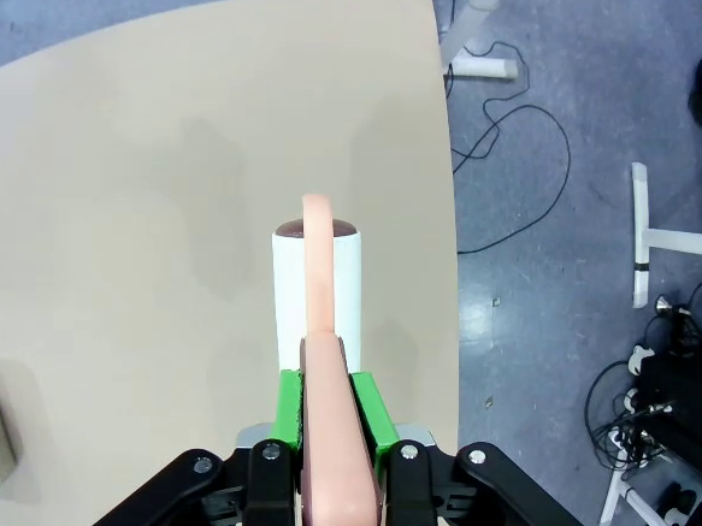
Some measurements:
> Report the point-to-point distance between the white roll at [347, 284] and the surface at [148, 206]. (in mm) Tell me briefly.
The 3D distance between the white roll at [347, 284] and the surface at [148, 206] comes to 252 mm.
> Report the point-to-point distance between the surface at [541, 344] and the surface at [487, 477]. (in mm) Tell me briefly.
The 3D distance between the surface at [541, 344] and the surface at [487, 477] comes to 1358 mm.
> Report the point-to-point distance between the surface at [666, 412] and the surface at [365, 188]. (in mm) Tell me briefly.
The 3D distance between the surface at [666, 412] and the surface at [365, 188] comes to 1383 mm.
> Report the point-to-point distance between the surface at [0, 462] and the surface at [320, 439]. (in mm) Tell me briefly.
The 3D distance between the surface at [0, 462] and the surface at [320, 439] comes to 491 mm.
